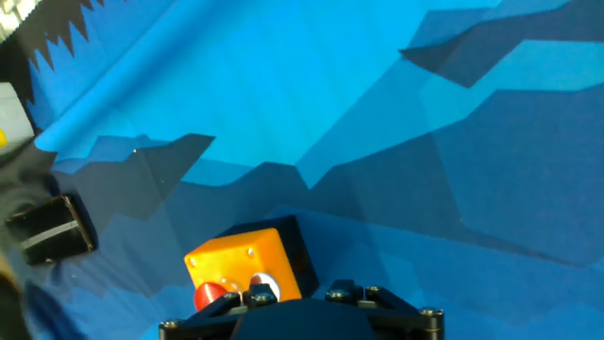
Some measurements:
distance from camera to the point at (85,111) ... 17 in.
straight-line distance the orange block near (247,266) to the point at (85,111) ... 10 in.
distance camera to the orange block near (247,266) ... 13 in.
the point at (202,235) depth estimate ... 17 in.
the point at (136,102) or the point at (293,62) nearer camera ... The point at (293,62).
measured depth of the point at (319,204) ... 14 in.
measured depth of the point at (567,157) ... 10 in.
